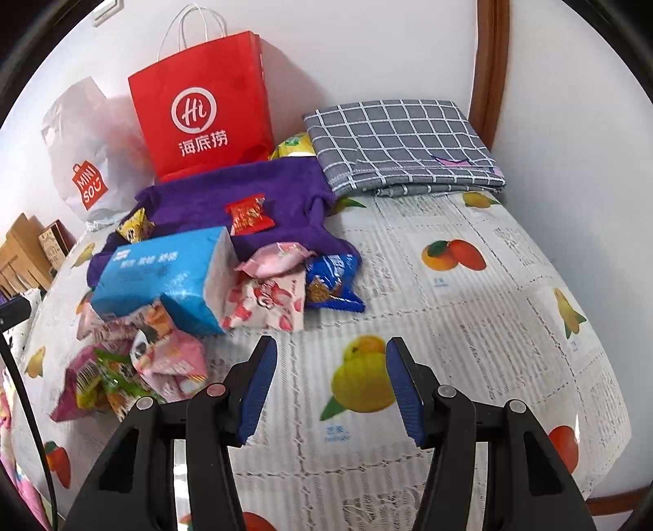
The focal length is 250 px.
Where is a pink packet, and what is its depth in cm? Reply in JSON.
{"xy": [275, 259], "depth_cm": 22.4}
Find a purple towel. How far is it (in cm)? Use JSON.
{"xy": [300, 198], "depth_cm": 33.6}
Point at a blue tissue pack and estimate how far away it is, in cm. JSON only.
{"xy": [187, 270], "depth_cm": 18.2}
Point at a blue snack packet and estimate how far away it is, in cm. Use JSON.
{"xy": [329, 275], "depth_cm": 22.5}
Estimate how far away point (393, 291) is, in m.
0.233
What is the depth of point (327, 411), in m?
0.161
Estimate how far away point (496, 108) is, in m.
0.375
